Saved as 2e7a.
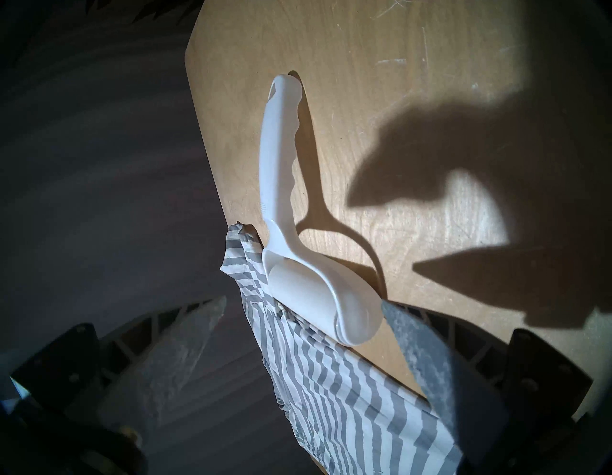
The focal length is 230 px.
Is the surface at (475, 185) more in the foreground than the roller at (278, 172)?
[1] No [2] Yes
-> 2
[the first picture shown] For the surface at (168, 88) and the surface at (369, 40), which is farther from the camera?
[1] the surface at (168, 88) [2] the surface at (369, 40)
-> 1
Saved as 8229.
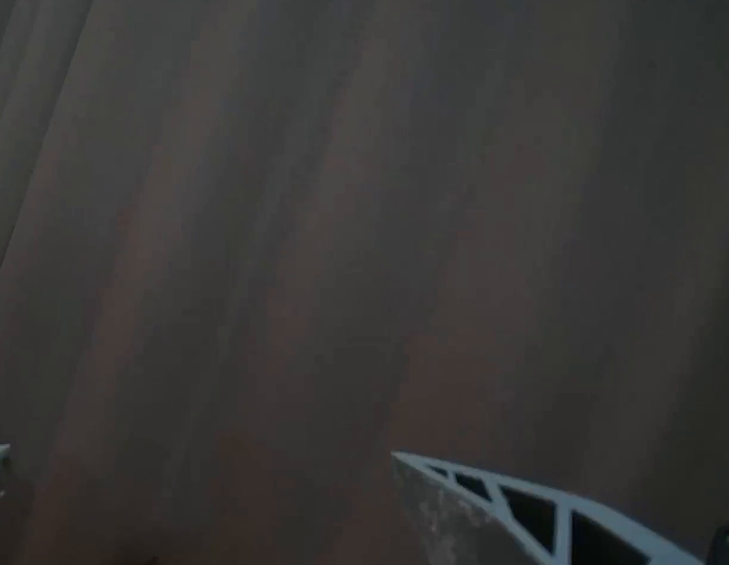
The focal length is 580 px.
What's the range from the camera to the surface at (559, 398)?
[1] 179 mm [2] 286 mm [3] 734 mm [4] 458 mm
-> 3
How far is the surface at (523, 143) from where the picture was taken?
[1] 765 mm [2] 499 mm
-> 1
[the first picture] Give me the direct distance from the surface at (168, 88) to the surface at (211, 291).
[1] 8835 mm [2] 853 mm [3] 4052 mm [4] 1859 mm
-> 2
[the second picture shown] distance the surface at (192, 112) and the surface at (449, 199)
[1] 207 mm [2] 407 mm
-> 2
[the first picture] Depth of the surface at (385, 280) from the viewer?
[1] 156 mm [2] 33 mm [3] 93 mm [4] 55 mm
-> 1
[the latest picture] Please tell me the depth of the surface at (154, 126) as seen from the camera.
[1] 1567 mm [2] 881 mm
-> 2
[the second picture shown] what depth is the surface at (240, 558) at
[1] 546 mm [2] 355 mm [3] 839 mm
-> 3
